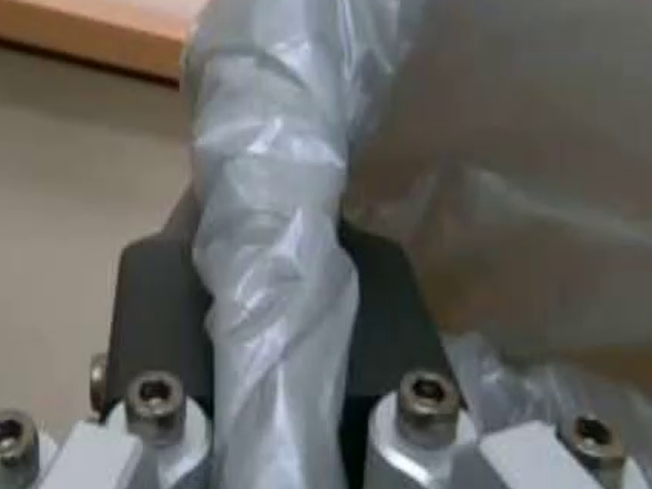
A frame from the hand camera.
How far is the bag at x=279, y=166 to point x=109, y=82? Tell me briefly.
Just about 0.206 m.
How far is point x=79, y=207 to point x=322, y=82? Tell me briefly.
Just about 0.212 m.
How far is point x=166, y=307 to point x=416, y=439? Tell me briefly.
Just about 0.040 m.
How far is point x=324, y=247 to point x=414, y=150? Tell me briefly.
Just about 0.073 m.
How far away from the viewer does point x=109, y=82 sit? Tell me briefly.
Close to 0.300 m.
